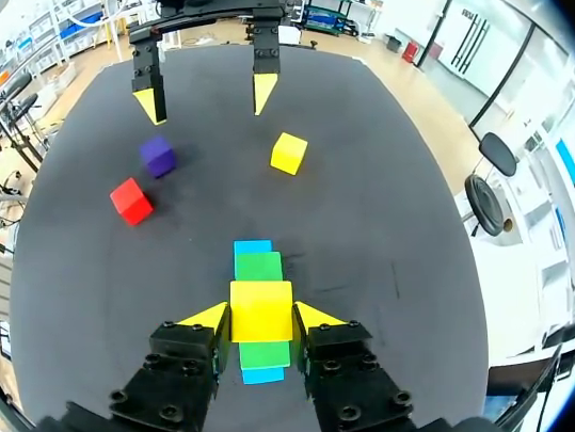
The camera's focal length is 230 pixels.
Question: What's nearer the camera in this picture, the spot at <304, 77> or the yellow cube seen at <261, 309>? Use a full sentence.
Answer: Between the spot at <304, 77> and the yellow cube seen at <261, 309>, the one more in the foreground is the yellow cube seen at <261, 309>.

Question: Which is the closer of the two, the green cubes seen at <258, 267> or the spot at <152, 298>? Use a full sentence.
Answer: Between the green cubes seen at <258, 267> and the spot at <152, 298>, the one closer to the camera is the green cubes seen at <258, 267>.

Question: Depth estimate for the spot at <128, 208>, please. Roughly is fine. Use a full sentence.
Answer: The distance between the lens and the spot at <128, 208> is 7 inches.

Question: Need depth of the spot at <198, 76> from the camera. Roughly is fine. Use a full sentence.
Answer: In camera coordinates, the spot at <198, 76> has a depth of 13 inches.

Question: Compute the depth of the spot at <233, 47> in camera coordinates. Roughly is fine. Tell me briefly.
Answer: The depth of the spot at <233, 47> is 16 inches.

